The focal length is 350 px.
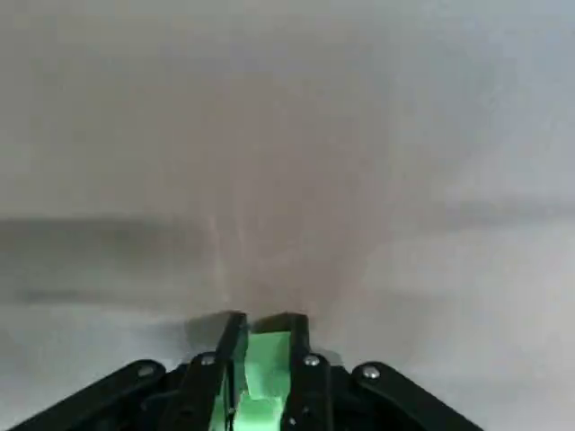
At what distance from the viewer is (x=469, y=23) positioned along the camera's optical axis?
0.11 meters

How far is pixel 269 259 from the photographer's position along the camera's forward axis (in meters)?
0.14

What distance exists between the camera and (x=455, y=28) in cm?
11.4

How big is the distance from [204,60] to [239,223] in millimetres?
61

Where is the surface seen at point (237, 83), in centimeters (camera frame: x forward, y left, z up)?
(12.2, 1.8, 4.8)

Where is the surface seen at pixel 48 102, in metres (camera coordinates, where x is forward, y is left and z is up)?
(0.129, 0.090, 0.044)

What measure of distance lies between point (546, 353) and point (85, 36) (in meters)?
0.22

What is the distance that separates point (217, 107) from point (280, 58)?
2.8 centimetres

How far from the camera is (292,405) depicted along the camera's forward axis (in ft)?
0.26

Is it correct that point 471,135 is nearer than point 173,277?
Yes

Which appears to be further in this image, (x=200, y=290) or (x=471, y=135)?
(x=200, y=290)

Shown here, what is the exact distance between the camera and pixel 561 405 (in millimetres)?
154

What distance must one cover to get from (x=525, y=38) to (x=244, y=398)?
0.545 feet

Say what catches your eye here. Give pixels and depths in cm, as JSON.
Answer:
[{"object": "green magnetic cube", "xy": [266, 358], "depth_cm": 14.3}]

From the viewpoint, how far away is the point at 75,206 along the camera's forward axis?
0.464 ft

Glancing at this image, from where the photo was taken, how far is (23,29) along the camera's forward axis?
0.399 feet

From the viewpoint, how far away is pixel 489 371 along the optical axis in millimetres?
151
